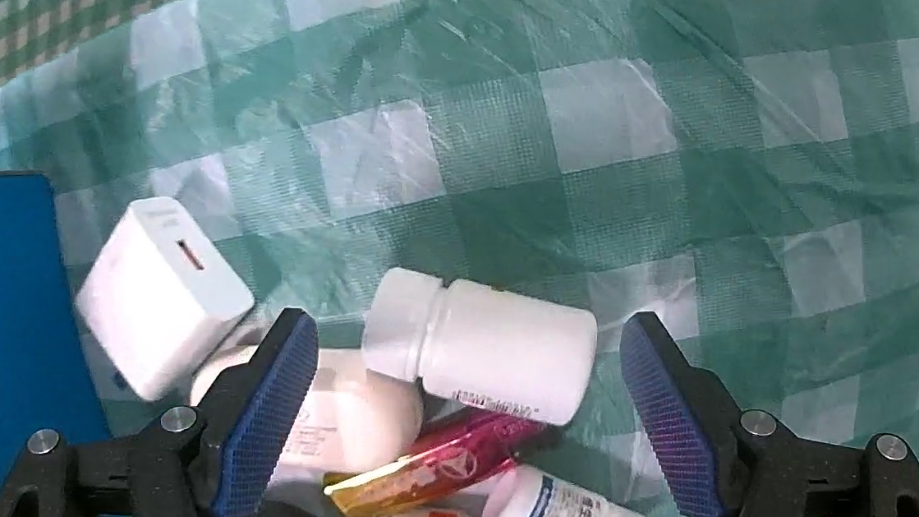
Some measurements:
If a robot wrongly reported which side of the round white lid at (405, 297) the white charger block at (158, 301) is on, what did it report, left or right?
Answer: right
Which way should the camera pan to push the white charger block at (158, 301) further from the centre of the view, right or left?
Answer: right
